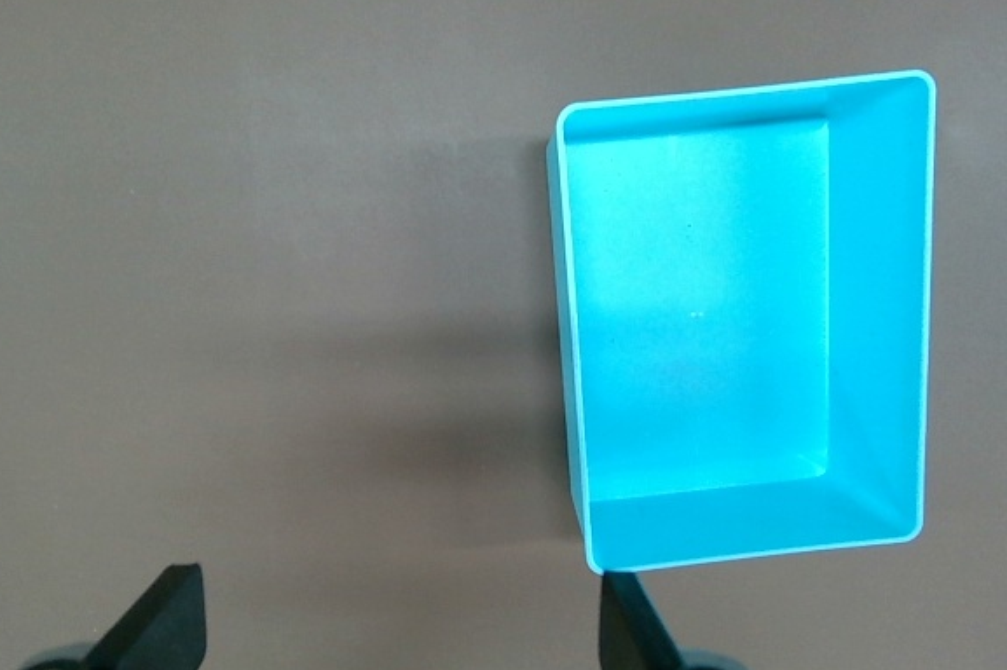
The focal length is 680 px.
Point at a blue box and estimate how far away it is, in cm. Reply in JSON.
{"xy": [740, 232], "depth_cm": 53.7}
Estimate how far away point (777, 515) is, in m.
0.523
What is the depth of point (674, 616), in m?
0.592
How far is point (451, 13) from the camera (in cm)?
50.4
